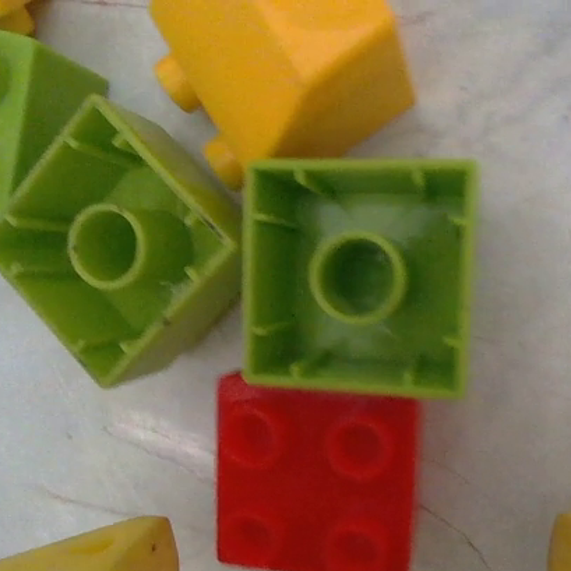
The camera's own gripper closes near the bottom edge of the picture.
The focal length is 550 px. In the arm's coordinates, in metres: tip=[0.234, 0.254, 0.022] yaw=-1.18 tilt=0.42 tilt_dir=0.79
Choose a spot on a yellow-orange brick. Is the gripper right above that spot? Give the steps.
Yellow-orange brick: at (282, 70)
Going straight down, the gripper lands at: (361, 543)
Offset right in the picture ≈ -0.005 m
Offset up in the picture ≈ 0.070 m
Picture right, in the arm's axes = (cos(yaw), sin(yaw)) = (cos(-1.18), sin(-1.18)) = (0.381, -0.925)
Picture up, in the arm's axes = (-sin(yaw), cos(yaw)) = (0.925, 0.381)
Move = offset right × picture right + offset up × picture up = -0.005 × (0.381, -0.925) + 0.070 × (0.925, 0.381) = (0.063, 0.031) m
Target = tip + move = (0.234, 0.254) + (0.063, 0.031) = (0.297, 0.285) m
Distance to move = √(0.063² + 0.031²) = 0.070 m
Lined up (within 0.02 m)? 0.070 ≥ 0.02, so no
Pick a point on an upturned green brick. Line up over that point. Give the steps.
Upturned green brick: at (359, 272)
Going straight down, the gripper lands at: (361, 543)
Offset right in the picture ≈ 0.002 m
Offset up in the picture ≈ 0.046 m
Picture right, in the arm's axes = (cos(yaw), sin(yaw)) = (cos(-1.18), sin(-1.18)) = (0.381, -0.925)
Picture up, in the arm's axes = (-sin(yaw), cos(yaw)) = (0.925, 0.381)
Move = offset right × picture right + offset up × picture up = 0.002 × (0.381, -0.925) + 0.046 × (0.925, 0.381) = (0.043, 0.016) m
Target = tip + move = (0.234, 0.254) + (0.043, 0.016) = (0.277, 0.270) m
Distance to move = √(0.043² + 0.016²) = 0.046 m
Lined up to begin with (within 0.02 m)? 0.046 ≥ 0.02, so no
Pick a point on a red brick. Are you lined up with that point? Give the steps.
Red brick: at (317, 482)
Going straight down, the gripper lands at: (361, 543)
Offset right in the picture ≈ -0.004 m
Offset up in the picture ≈ 0.015 m
Picture right, in the arm's axes = (cos(yaw), sin(yaw)) = (cos(-1.18), sin(-1.18)) = (0.381, -0.925)
Picture up, in the arm's axes = (-sin(yaw), cos(yaw)) = (0.925, 0.381)
Move = offset right × picture right + offset up × picture up = -0.004 × (0.381, -0.925) + 0.015 × (0.925, 0.381) = (0.012, 0.009) m
Target = tip + move = (0.234, 0.254) + (0.012, 0.009) = (0.246, 0.263) m
Distance to move = √(0.012² + 0.009²) = 0.015 m
Lined up (within 0.02 m)? 0.015 < 0.02, so yes
